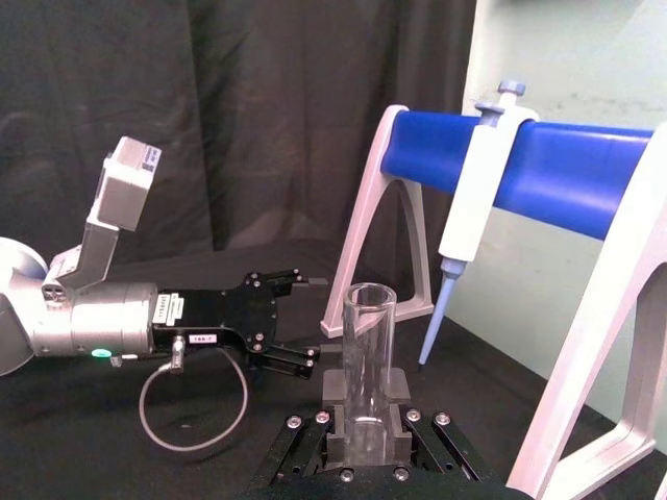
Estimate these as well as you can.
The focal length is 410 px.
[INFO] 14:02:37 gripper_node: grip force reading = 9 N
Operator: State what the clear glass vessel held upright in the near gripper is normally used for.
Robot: It is normally used to hold small amounts of liquid or samples in a lab.
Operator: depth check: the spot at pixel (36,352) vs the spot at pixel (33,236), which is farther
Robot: spot at pixel (33,236)
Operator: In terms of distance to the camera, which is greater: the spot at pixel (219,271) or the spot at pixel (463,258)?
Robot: spot at pixel (219,271)
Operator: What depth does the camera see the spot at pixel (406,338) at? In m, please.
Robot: 0.517
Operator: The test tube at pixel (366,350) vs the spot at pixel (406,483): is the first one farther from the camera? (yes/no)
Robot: Yes
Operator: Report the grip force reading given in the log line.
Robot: 9 N
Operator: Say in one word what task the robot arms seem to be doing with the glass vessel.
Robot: Handover
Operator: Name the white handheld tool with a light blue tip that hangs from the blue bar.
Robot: A pipette
